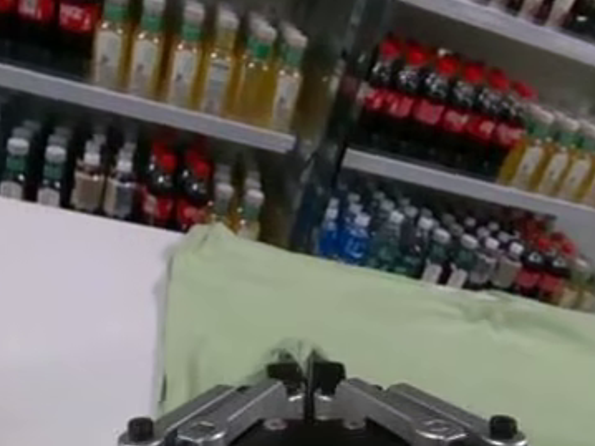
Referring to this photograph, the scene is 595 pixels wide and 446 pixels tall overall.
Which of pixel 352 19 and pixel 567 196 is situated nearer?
pixel 352 19

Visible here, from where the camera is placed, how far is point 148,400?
28.9 centimetres

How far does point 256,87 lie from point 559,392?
0.865 metres

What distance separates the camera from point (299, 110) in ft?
3.771

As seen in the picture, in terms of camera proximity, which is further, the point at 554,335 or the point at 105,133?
the point at 105,133

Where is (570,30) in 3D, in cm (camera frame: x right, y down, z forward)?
(61.2, -43.0, 124.7)

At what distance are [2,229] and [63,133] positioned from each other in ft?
2.913

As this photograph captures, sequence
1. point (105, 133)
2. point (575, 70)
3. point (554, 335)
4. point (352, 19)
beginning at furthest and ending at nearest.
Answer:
point (575, 70) → point (105, 133) → point (352, 19) → point (554, 335)

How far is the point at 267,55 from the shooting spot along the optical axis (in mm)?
1114

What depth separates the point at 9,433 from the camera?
0.246 m

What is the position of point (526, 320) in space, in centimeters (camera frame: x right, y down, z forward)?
(20.8, 8.9, 50.4)

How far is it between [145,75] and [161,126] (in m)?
0.240

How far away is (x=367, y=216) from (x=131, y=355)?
3.339 feet

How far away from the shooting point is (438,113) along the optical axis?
4.026ft

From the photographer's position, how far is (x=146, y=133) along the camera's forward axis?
1.286m

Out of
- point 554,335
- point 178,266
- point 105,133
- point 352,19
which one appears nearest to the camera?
point 178,266

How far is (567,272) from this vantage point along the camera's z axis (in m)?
1.443

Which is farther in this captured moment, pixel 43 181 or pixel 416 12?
pixel 416 12

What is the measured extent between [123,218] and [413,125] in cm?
67.2

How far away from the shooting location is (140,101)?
1039 millimetres

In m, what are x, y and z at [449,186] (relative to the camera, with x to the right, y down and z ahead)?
(0.349, -0.083, 1.270)

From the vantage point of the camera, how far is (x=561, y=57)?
158.3 cm

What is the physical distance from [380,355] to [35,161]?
98.0cm
